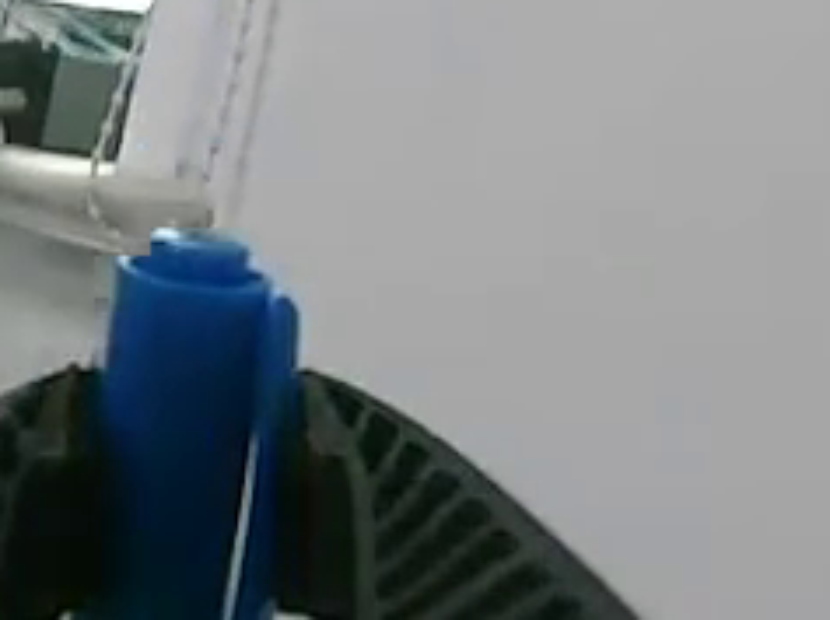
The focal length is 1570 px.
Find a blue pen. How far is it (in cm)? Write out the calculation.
Pixel: (197, 376)
Opposite edges: (106, 579), (269, 600)
Span in pixels = sqrt((269 - 106)^2 + (600 - 579)^2) = 164 px
True span ≈ 1.3 cm
Depth = focal length * true span / span in pixels = 1570 * 1.3 / 164 = 12.4 cm
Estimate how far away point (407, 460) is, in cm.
11.2
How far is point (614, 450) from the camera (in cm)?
53.5
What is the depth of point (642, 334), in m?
0.53
